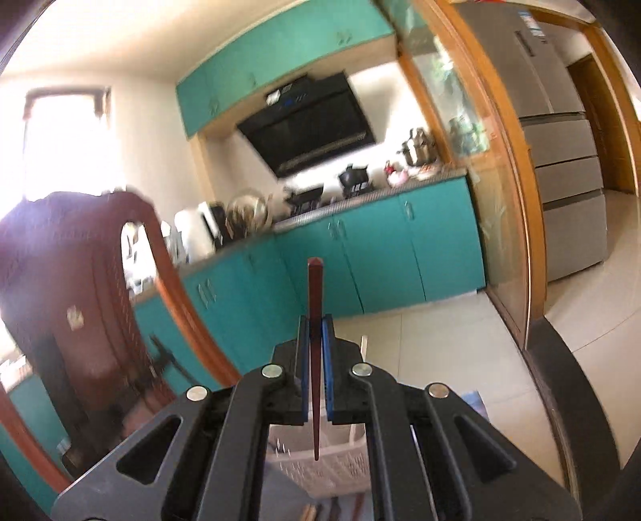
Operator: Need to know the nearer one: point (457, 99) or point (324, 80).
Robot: point (457, 99)
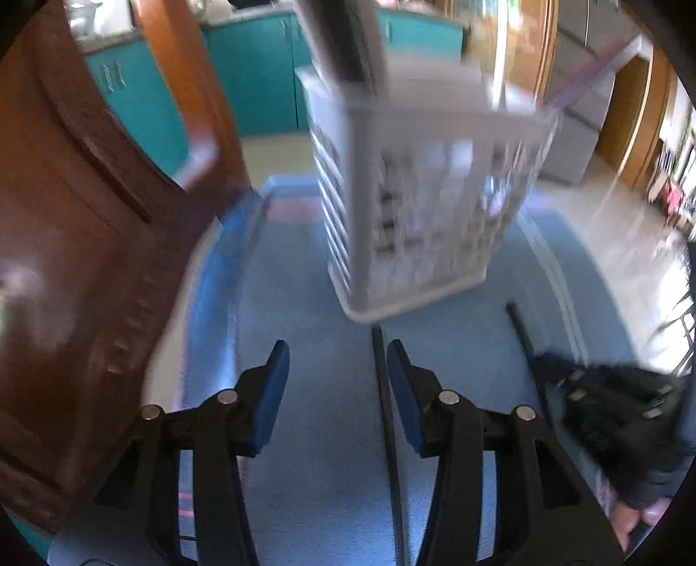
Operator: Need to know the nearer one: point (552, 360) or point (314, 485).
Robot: point (314, 485)
